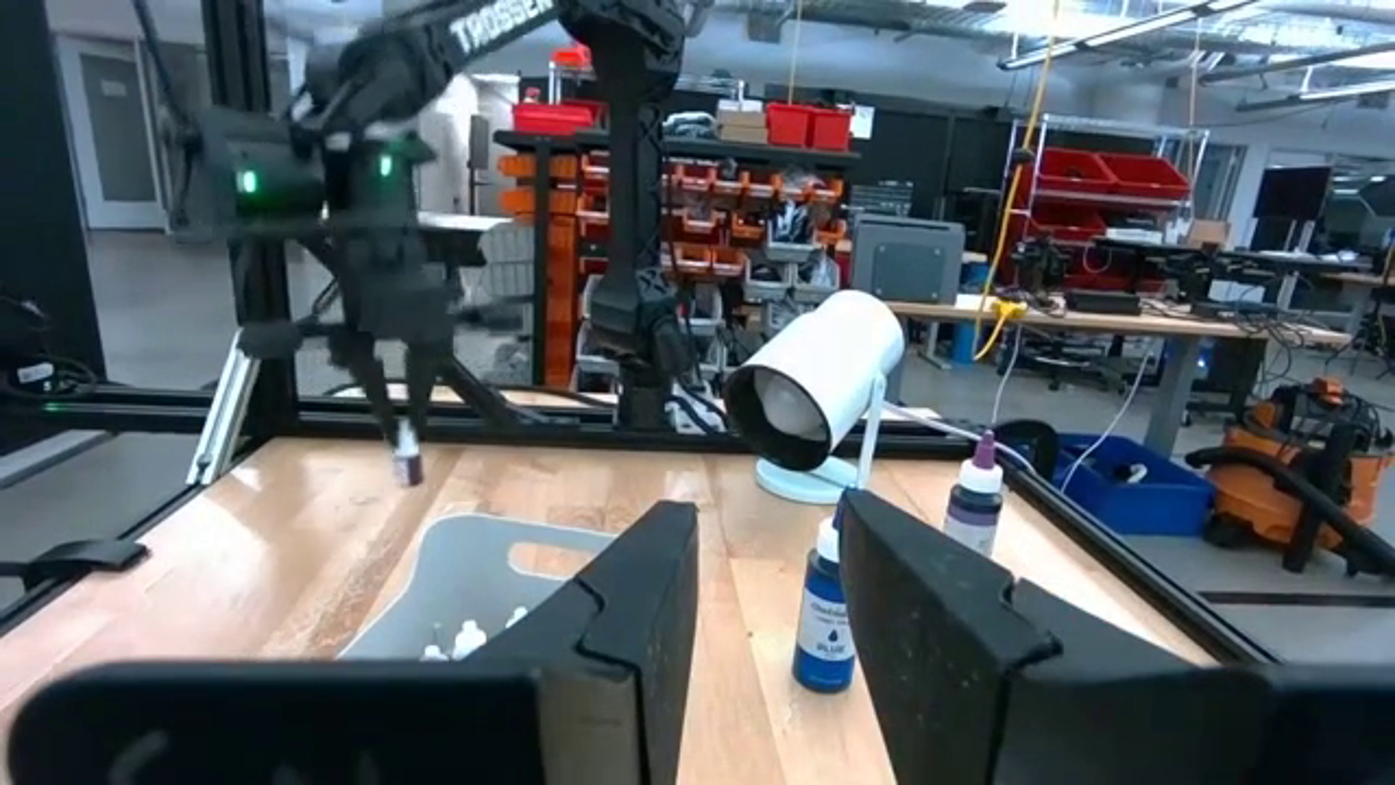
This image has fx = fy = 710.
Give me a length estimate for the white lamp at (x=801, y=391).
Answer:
close to 178 mm
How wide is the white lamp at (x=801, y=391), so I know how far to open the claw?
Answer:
I'd estimate 122 mm.
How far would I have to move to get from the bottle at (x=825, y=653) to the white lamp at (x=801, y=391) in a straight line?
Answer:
Estimated: 244 mm.
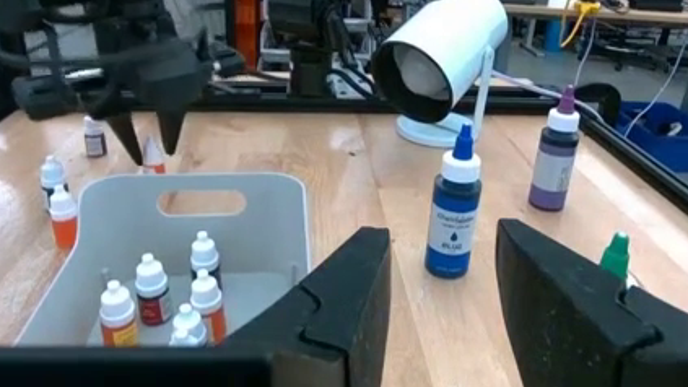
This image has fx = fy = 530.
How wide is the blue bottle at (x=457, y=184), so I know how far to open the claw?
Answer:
I'd estimate 31 mm.
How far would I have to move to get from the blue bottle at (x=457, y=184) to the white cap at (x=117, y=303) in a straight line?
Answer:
Estimated: 215 mm.
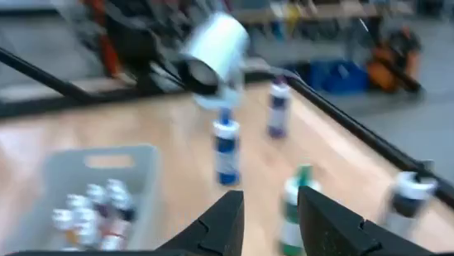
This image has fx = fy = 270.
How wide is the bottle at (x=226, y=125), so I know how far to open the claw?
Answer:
I'd estimate 30 mm.
